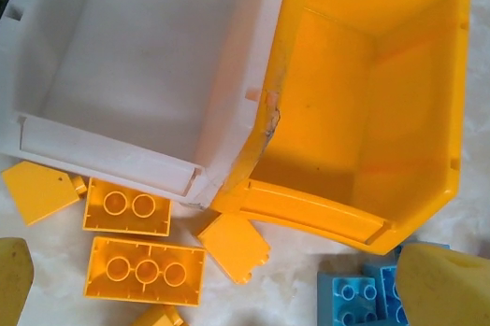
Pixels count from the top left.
Query: In the image from the wrist camera, what shift lines the gripper up on the white container at x=131, y=40 (cm)? Roughly is fine.
Result: Left by 6 cm, up by 1 cm.
Query: Estimate the straight-line distance from the gripper tips to the orange container at x=360, y=120. (in cm) Roughly is fine.
Result: 22 cm.
Query: Compute the distance along the gripper's forward axis from the finger tips to the white container at x=131, y=40. (in cm) Roughly is fine.
Result: 18 cm.
